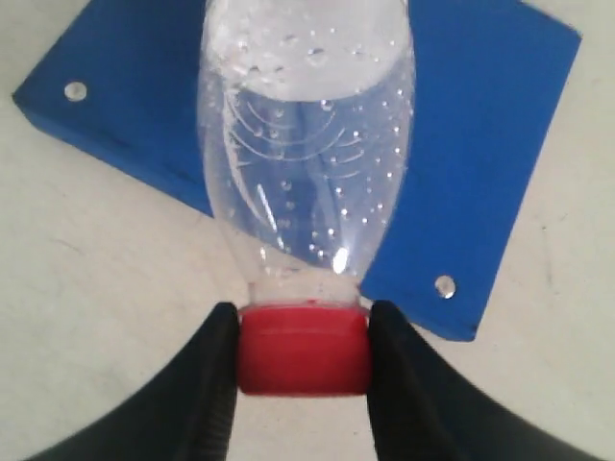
**What is the direct line distance between the silver rivet at (445, 283) and the blue binder at (494, 60) in m?**
0.10m

**Quick one: depth of the blue binder in m?**
0.21m

**Of the silver rivet at (445, 283) and the red cap, which has the smaller depth?**
The red cap

**For a two-finger grasp, how wide is the red cap in m?**
0.02m

**Guess the length of the red cap. Report lengths in m.**
0.03m

